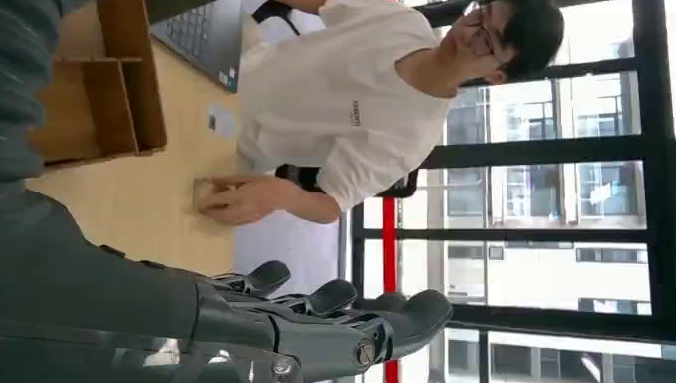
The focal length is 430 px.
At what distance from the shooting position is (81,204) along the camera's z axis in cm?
53.1

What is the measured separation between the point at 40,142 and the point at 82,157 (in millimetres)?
40

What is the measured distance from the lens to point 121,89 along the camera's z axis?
17.70 inches

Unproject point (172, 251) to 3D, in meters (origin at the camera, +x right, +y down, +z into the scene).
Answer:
(-0.265, 0.097, 0.689)

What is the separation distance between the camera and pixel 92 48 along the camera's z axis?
476mm

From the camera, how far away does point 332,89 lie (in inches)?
40.70

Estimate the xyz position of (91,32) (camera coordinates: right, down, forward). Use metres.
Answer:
(-0.277, -0.178, 0.477)

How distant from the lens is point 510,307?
10.617ft

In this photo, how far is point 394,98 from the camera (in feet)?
3.353

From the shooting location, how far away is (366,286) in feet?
12.727

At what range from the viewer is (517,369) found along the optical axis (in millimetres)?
3350

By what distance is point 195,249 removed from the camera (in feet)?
2.439

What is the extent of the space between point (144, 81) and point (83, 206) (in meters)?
0.184

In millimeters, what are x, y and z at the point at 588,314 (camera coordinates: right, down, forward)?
(1786, 878, 3062)
